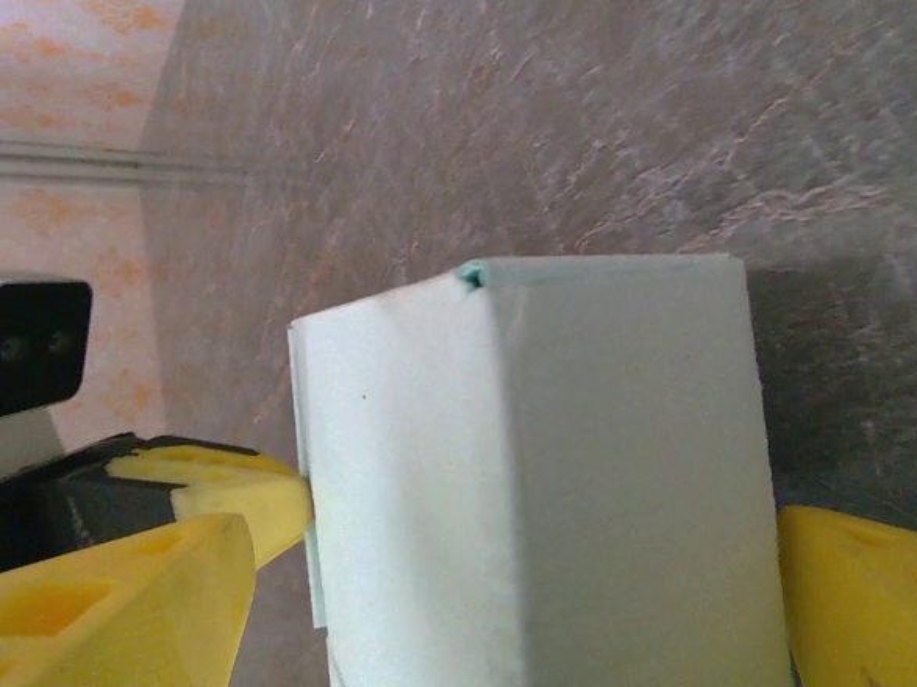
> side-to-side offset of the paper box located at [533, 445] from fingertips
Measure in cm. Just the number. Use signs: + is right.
0.3
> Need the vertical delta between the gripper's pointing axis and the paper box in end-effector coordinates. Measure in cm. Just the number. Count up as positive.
2.8
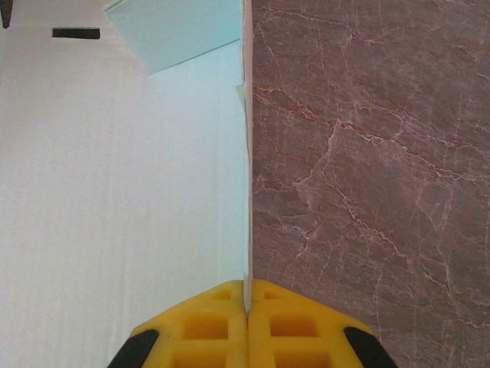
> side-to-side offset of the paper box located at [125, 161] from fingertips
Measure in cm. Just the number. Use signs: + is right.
-5.3
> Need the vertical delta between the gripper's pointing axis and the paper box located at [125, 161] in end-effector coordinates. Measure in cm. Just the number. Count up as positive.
2.4
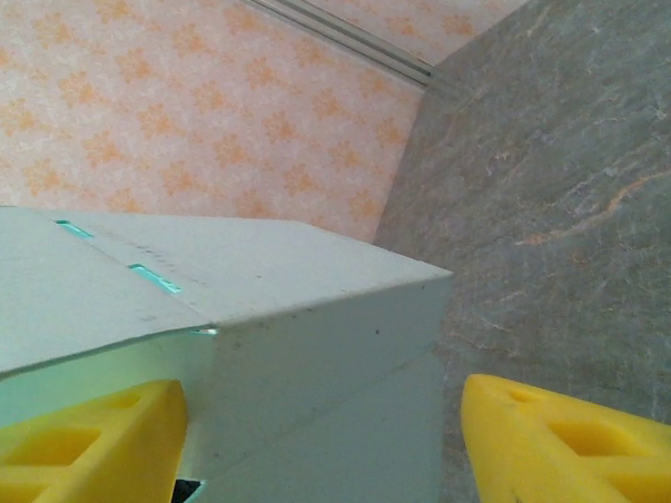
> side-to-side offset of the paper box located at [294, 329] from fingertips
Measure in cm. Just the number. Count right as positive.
-0.7
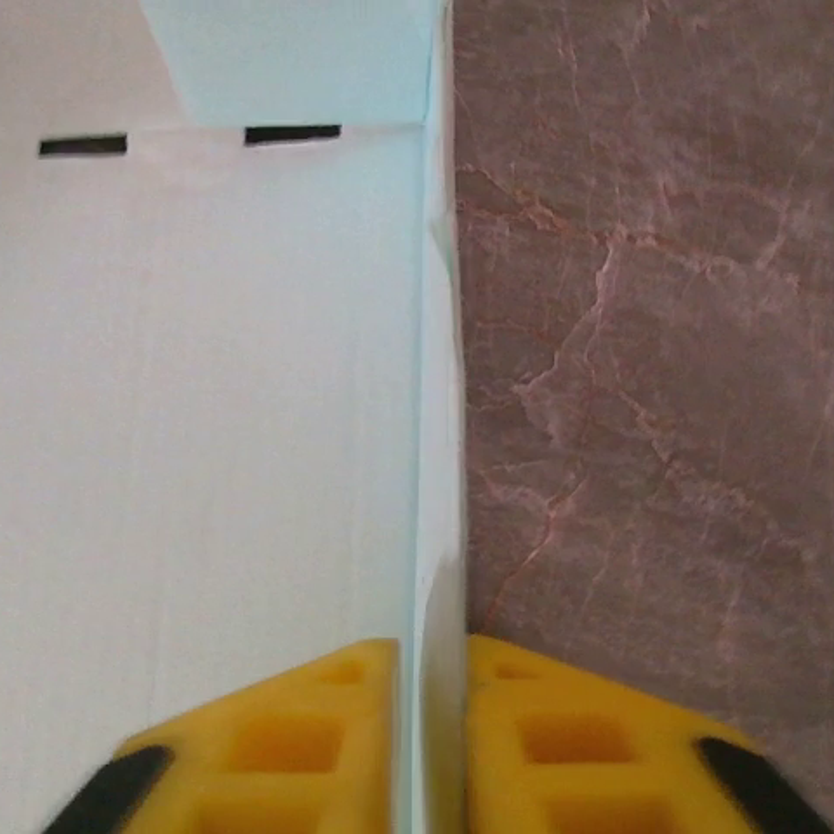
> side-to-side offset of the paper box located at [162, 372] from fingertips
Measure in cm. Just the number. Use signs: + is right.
-5.2
